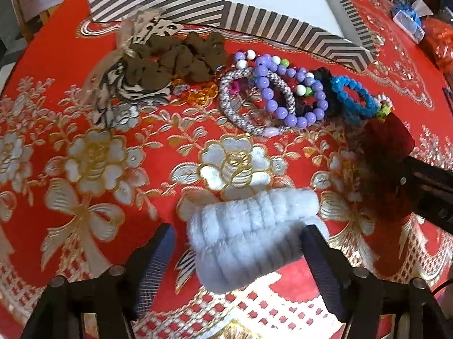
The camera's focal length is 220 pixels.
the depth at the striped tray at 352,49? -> 190mm
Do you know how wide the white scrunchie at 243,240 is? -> 42mm
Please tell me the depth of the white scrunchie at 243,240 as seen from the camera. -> 108mm
